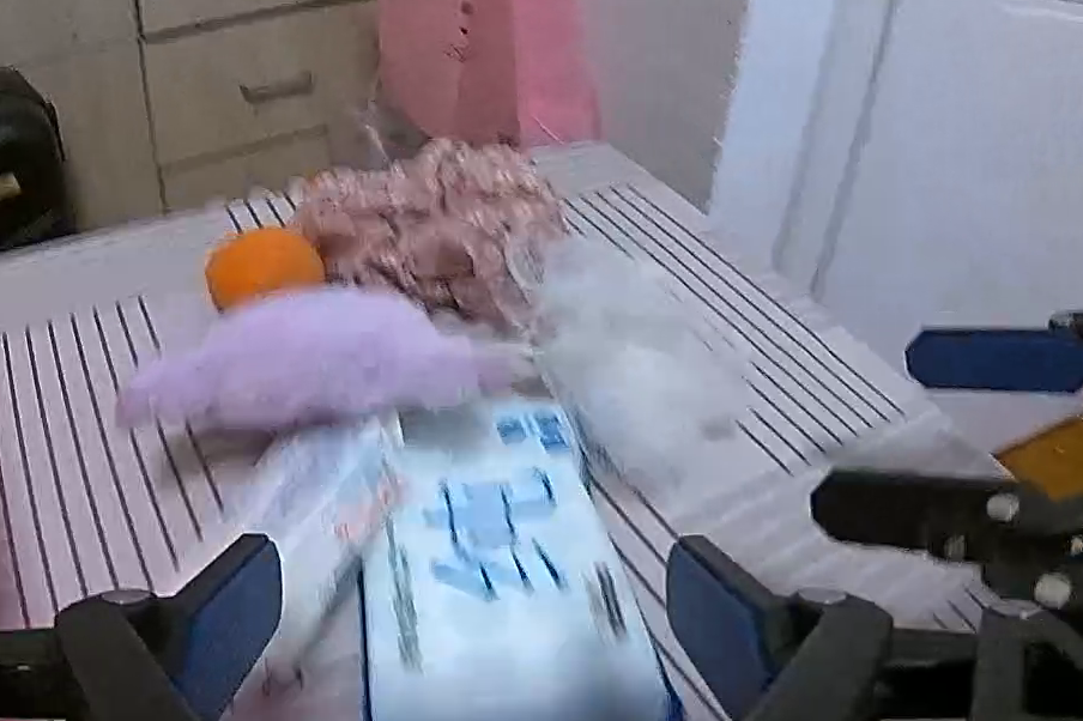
**Question:** After rotating the image a quarter turn to the left, would the orange ball sit below or above the blue-and-white packet near (503, 599)?
**Answer:** Below.

**Question:** If I drag the orange ball straight toward the blue-and-white packet near (503, 599), which way does it move in the image, right or left?
**Answer:** Right.

**Question:** Was the camera aimed too far left to have the purple plush centred?
**Answer:** No.

**Question:** In a top-to-bottom list of what's in the photo, would the blue-and-white packet near (503, 599) be placed after the orange ball?
**Answer:** Yes.

